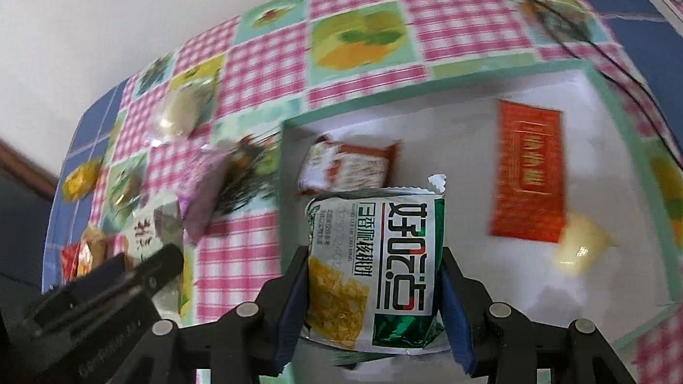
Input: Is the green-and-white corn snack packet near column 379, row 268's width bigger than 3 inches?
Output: no
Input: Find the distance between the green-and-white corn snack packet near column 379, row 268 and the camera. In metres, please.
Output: 0.102 metres
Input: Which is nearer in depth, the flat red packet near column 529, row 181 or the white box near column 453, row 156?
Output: the flat red packet
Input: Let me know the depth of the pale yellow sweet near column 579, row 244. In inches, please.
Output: 6.1 inches
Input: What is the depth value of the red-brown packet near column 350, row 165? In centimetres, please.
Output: 22.1 centimetres
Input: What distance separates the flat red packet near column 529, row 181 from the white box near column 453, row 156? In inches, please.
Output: 2.5 inches
